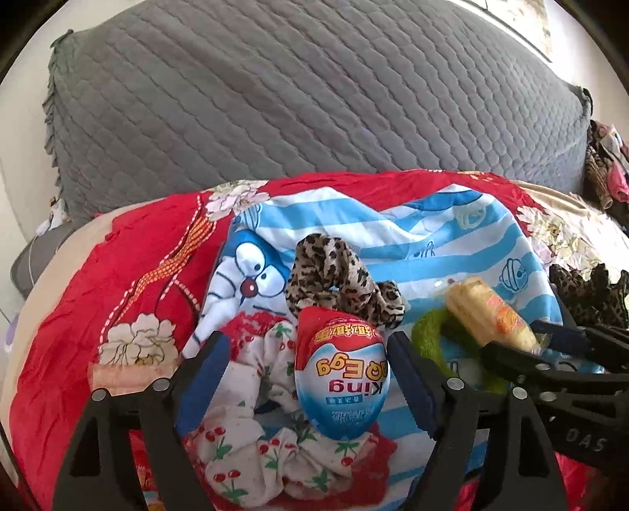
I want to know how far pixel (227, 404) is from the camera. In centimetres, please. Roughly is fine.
10 cm
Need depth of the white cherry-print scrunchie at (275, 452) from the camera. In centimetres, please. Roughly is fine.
8 cm
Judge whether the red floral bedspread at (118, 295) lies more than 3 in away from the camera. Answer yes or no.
yes
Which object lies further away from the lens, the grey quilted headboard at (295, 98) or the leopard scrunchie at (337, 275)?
the grey quilted headboard
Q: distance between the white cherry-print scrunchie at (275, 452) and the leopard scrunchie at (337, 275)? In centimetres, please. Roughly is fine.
10 cm
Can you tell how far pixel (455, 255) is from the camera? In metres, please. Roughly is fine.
0.22 m
